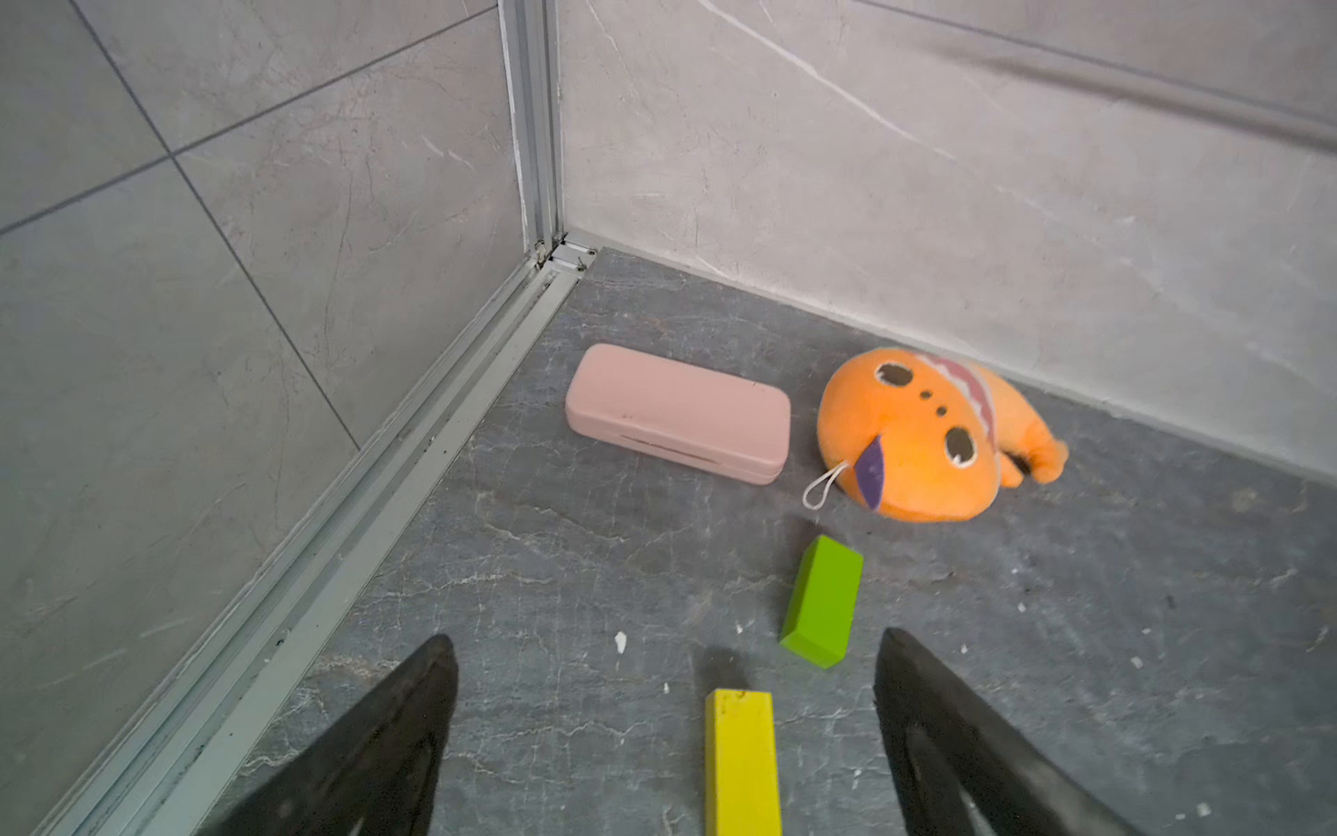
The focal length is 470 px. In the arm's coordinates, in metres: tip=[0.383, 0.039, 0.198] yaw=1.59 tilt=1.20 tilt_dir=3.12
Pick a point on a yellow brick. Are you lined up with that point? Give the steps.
Yellow brick: at (742, 759)
Spot straight below the gripper: (620, 770)
Offset right in the picture ≈ 0.055 m
Offset up in the picture ≈ 0.002 m
Picture right, in the arm's axes = (cos(yaw), sin(yaw)) = (cos(1.59), sin(1.59)) = (-0.019, 1.000)
Picture up, in the arm's axes = (-sin(yaw), cos(yaw)) = (-1.000, -0.019)
Move = offset right · picture right + offset up · picture up = 0.055 · (-0.019, 1.000) + 0.002 · (-1.000, -0.019) = (-0.003, 0.055) m
Target = tip + move = (0.383, 0.039) + (-0.003, 0.055) = (0.380, 0.094) m
Length of the move = √((-0.003)² + 0.055²) = 0.055 m
Lined up (within 0.02 m)? 0.055 ≥ 0.02, so no
